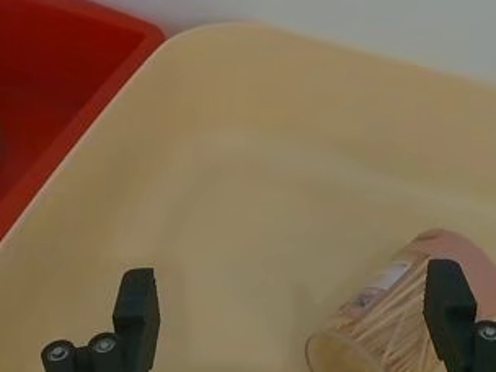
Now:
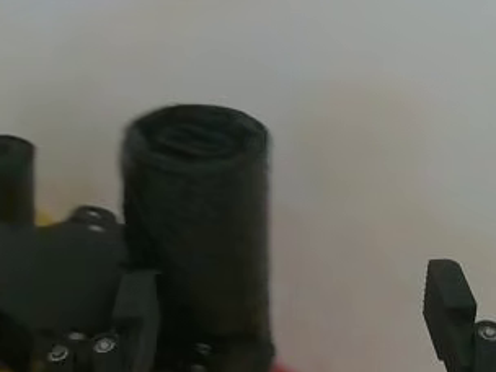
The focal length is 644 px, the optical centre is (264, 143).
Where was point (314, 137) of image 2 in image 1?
out of view
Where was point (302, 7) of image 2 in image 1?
out of view
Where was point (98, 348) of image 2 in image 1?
on the gripper
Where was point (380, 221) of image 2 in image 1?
out of view
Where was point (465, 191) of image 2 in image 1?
out of view
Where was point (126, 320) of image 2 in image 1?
on the gripper
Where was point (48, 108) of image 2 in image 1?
out of view
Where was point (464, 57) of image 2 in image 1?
out of view
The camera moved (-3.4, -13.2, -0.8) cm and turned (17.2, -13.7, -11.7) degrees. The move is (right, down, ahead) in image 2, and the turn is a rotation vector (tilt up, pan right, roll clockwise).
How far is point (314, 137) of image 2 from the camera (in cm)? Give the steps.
Match in image 1: out of view, so can't triangulate
Depth by eye ≈ 33.8 cm
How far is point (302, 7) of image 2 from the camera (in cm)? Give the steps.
Match in image 1: out of view, so can't triangulate
Depth by eye ≈ 31.7 cm
